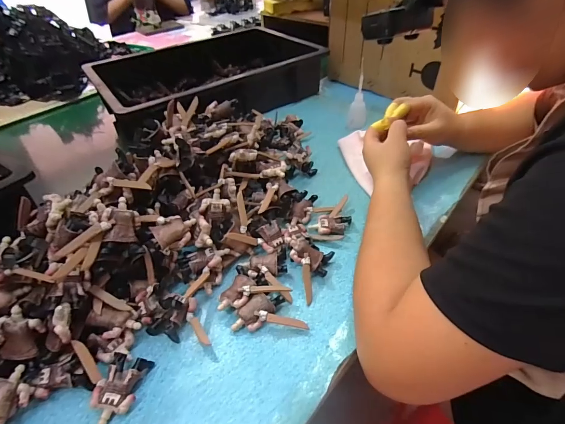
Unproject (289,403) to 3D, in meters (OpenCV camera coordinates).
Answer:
(0.007, 0.175, 0.292)

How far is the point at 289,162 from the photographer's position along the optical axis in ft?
1.757

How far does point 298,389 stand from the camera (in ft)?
0.985

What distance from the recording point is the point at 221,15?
1351mm

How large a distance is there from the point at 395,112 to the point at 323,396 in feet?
1.266

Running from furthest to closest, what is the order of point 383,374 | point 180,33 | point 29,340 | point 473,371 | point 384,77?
point 180,33 > point 384,77 > point 29,340 > point 383,374 > point 473,371

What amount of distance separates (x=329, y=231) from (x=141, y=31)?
3.841 feet

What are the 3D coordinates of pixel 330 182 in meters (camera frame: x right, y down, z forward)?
(0.081, -0.048, 0.533)

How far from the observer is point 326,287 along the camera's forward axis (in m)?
0.383

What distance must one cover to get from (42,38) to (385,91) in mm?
810

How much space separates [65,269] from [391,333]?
296 mm

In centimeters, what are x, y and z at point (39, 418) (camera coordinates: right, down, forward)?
(-21.7, 18.6, 30.0)

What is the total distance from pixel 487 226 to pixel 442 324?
0.279 feet

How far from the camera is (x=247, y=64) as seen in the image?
89.5 cm

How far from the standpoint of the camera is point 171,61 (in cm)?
77.7

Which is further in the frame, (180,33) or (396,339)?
(180,33)

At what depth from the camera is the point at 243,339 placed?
33.9cm

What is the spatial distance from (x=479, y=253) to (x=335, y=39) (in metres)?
0.641

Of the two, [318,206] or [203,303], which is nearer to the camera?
[203,303]

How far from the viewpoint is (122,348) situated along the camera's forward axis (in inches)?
13.02

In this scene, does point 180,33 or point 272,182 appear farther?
point 180,33

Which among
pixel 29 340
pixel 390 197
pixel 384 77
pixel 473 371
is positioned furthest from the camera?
pixel 384 77

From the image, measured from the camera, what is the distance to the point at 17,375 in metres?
0.301
